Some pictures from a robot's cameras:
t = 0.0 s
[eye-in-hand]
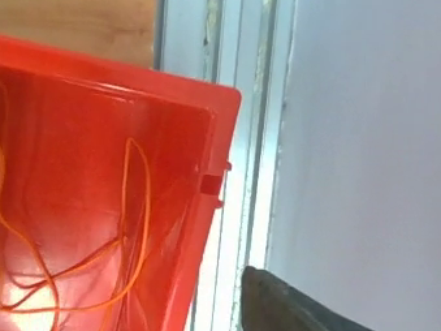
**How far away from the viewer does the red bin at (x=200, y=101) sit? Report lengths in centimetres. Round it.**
20 centimeters

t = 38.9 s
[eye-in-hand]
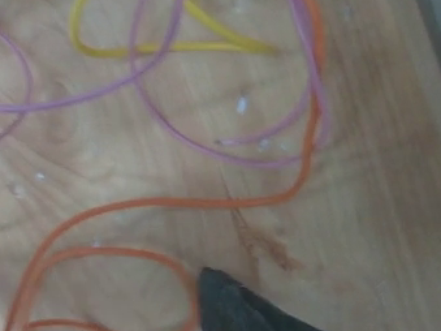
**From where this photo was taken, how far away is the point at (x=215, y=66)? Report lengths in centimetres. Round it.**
14 centimeters

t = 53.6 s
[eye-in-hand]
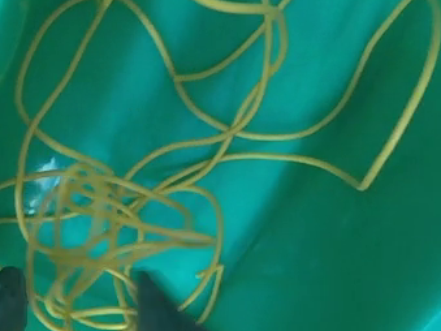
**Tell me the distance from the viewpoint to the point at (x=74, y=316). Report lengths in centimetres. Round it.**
17 centimeters

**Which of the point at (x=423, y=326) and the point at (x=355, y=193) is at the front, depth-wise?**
the point at (x=423, y=326)

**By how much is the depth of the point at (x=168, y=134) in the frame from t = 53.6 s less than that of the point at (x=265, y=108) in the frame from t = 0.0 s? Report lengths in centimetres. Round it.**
14 centimeters

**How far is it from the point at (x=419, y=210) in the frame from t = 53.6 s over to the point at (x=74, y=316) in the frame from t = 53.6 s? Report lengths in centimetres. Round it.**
10 centimeters

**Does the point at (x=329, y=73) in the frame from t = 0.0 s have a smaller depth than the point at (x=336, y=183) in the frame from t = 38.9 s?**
no

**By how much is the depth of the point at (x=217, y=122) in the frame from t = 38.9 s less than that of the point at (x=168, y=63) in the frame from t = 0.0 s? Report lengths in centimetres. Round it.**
14 centimeters

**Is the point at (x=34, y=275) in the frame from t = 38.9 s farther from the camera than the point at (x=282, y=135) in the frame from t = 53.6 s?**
no

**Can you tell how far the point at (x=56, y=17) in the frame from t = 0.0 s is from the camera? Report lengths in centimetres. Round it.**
26 centimeters

